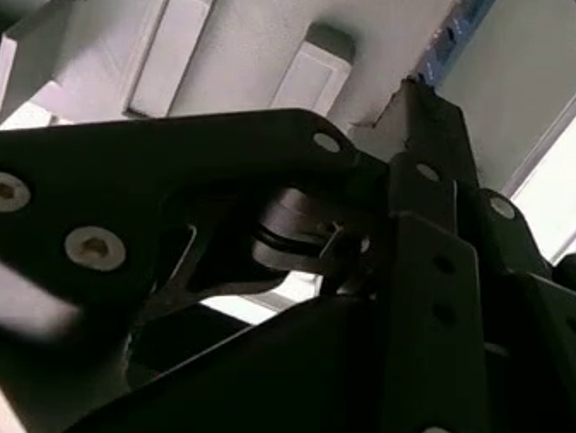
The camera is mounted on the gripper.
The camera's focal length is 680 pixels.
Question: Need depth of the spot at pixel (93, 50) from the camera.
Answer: Around 23.5 cm.

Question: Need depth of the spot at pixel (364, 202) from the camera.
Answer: Around 11.6 cm.

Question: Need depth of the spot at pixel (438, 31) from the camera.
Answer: Around 21.0 cm.

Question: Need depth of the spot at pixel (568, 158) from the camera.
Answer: Around 23.8 cm.

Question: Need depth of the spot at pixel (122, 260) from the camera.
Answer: Around 8.0 cm.

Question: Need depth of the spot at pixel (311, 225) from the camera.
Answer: Around 11.3 cm.

